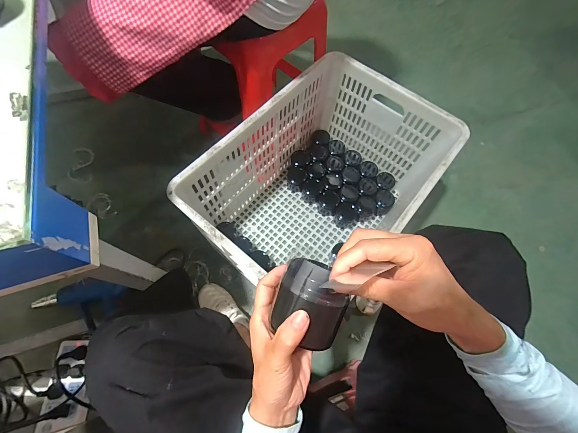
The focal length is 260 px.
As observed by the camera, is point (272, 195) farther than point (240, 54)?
Yes

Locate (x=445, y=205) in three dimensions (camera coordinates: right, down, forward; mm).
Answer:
(573, -41, 956)

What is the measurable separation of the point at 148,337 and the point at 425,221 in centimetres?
89.3

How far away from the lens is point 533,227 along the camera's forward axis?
894 mm

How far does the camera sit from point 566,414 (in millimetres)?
221

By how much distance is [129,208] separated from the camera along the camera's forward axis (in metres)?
0.883

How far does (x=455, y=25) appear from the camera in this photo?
4.117 ft

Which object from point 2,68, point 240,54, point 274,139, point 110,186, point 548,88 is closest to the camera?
point 2,68

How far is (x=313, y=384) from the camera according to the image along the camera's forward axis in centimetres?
66.0

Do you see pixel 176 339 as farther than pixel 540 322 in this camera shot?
No

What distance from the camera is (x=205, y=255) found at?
2.677 feet

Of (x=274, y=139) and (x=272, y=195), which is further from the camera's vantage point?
(x=272, y=195)

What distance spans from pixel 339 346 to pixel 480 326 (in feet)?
2.028

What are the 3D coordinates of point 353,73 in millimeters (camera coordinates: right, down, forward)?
(174, -388, 708)

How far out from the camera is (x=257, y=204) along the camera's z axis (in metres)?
0.892

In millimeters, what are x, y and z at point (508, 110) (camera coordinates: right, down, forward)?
(900, -437, 1071)

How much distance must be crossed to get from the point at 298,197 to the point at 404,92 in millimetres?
434

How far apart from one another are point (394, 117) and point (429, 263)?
25.10 inches

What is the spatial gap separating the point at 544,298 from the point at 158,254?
1.227 metres

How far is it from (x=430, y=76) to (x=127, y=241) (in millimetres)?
1376

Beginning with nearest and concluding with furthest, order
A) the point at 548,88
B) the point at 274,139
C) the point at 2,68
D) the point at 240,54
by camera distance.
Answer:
the point at 2,68
the point at 240,54
the point at 274,139
the point at 548,88

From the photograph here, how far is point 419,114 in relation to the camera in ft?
2.181

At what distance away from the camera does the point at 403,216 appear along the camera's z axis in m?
0.526
